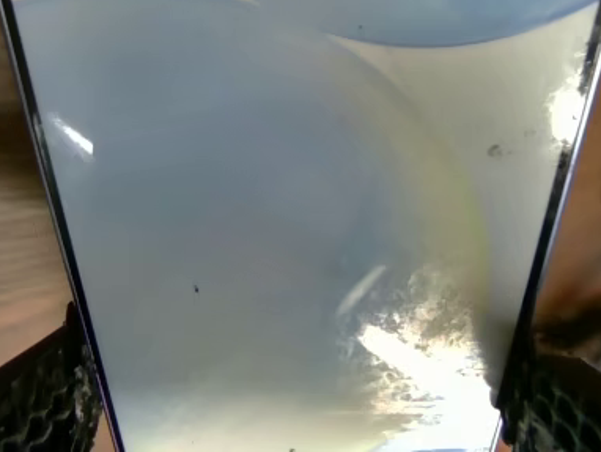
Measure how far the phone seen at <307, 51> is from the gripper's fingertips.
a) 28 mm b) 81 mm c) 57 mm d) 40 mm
c
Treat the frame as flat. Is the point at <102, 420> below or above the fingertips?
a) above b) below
b
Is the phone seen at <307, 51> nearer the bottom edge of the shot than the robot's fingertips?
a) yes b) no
b
